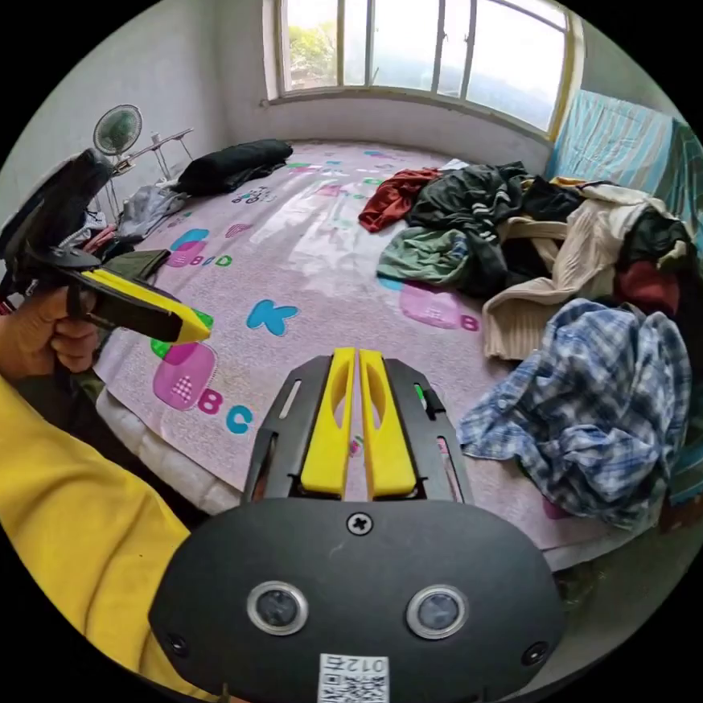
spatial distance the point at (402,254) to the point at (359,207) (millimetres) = 283
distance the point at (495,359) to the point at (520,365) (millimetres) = 48
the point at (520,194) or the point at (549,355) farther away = point at (520,194)
